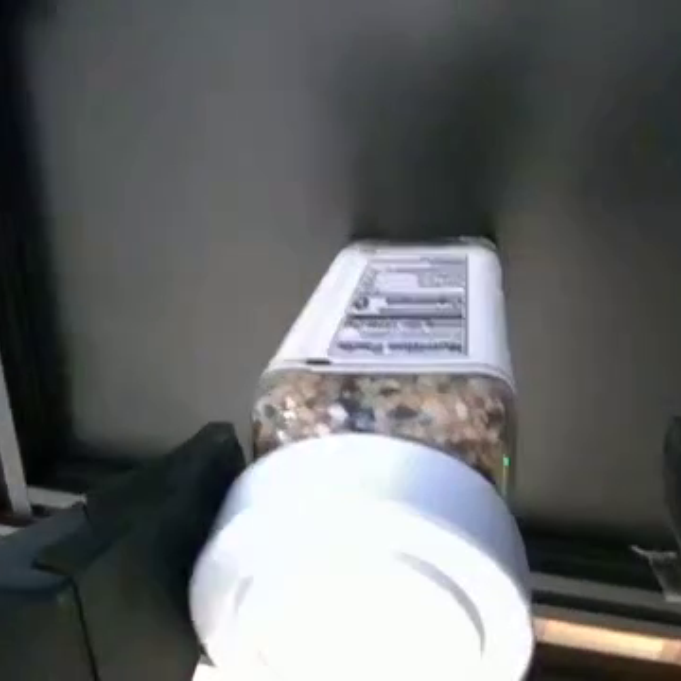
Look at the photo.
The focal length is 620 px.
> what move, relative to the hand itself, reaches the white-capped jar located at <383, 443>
12 mm left, 17 mm up, 27 mm back
